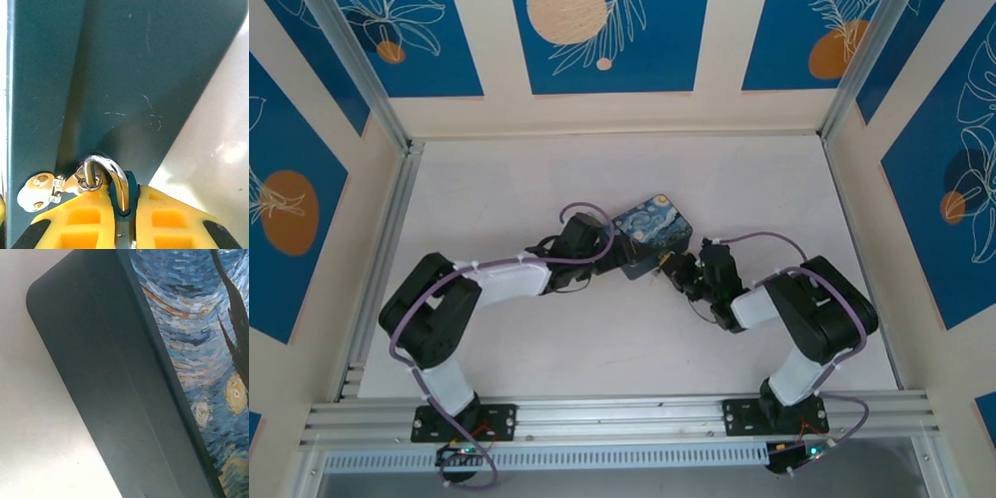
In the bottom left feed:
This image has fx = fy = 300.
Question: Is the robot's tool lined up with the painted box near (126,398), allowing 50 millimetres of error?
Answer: Yes

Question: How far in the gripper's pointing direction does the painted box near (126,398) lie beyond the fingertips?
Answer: 7 millimetres

